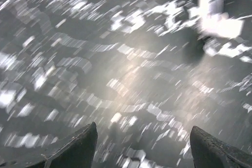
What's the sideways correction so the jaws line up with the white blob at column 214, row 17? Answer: 9.9 cm to the right
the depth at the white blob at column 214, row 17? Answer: approximately 26.9 cm
